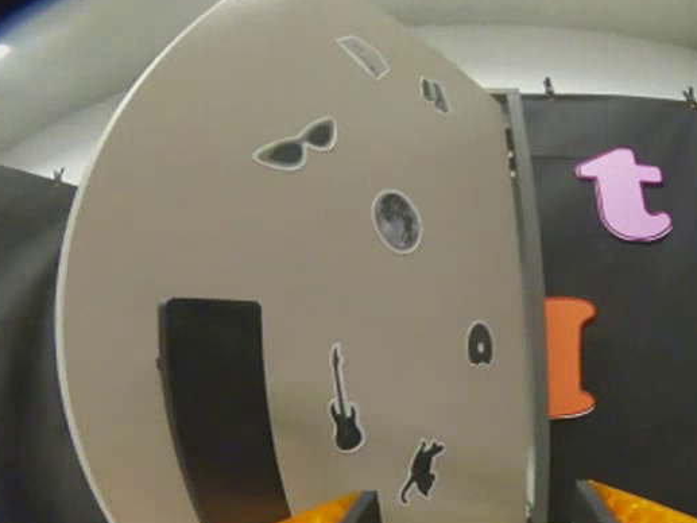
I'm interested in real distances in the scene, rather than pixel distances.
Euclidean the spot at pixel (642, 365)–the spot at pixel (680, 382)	9.4 centimetres
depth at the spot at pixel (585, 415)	71.3 centimetres
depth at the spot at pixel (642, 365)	69.0 centimetres
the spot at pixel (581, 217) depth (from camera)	79.1 centimetres
